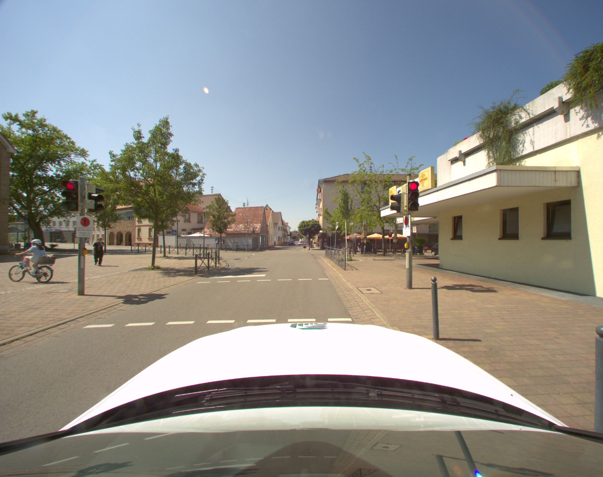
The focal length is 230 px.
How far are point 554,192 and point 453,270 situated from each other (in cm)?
440

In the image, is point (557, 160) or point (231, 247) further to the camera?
point (231, 247)

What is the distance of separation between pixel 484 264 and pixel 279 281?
7500 mm

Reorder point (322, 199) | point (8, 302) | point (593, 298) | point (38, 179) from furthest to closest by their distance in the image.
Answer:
point (322, 199)
point (38, 179)
point (8, 302)
point (593, 298)

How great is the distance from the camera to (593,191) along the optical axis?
527cm

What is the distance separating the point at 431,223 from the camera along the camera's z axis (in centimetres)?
1777

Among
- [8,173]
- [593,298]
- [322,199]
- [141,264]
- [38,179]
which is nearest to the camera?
[593,298]

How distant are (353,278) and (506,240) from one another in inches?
202

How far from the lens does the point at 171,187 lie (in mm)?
10947

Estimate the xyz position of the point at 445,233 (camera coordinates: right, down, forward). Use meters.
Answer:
(6.44, -0.15, 10.40)

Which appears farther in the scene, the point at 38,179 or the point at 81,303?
the point at 38,179

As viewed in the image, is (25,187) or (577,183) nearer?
(577,183)

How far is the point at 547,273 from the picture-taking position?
20.4 ft

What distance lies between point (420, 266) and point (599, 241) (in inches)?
257

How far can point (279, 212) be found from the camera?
61683mm

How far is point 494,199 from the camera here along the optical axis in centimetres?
755

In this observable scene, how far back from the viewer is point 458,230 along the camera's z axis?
983cm

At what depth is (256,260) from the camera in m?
18.9

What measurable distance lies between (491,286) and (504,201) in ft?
10.3

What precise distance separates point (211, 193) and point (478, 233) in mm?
50101

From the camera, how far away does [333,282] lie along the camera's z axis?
7.68m

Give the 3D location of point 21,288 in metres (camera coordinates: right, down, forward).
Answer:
(-9.00, 1.60, 7.14)

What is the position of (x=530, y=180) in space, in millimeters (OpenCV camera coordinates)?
(5553, -1369, 5565)
